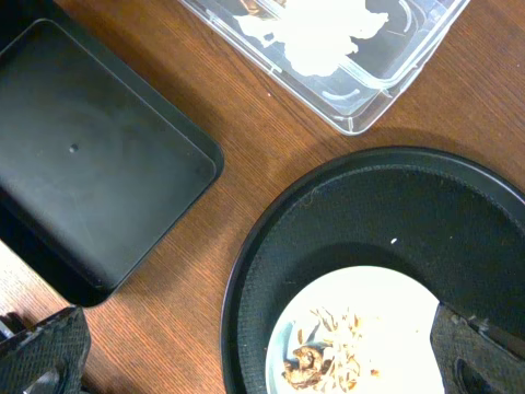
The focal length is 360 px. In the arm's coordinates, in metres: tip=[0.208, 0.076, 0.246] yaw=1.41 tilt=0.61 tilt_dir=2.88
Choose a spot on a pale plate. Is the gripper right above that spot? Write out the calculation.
Pale plate: pixel (373, 290)
Where the gripper would land: (243, 271)
Offset right in the image ≈ 0.127 m
Offset up in the image ≈ -0.017 m
Image right, in the arm's axes = (cos(yaw), sin(yaw)) = (cos(1.41), sin(1.41)) = (0.160, 0.987)
Image up, in the arm's axes = (-sin(yaw), cos(yaw)) = (-0.987, 0.160)
Move = offset right · image right + offset up · image up = 0.127 · (0.160, 0.987) + (-0.017) · (-0.987, 0.160) = (0.037, 0.123) m
New position = tip + move = (0.208, 0.076) + (0.037, 0.123) = (0.245, 0.199) m
Distance to move = √(0.037² + 0.123²) = 0.128 m
Lined up (within 0.02 m)? 0.128 ≥ 0.02, so no
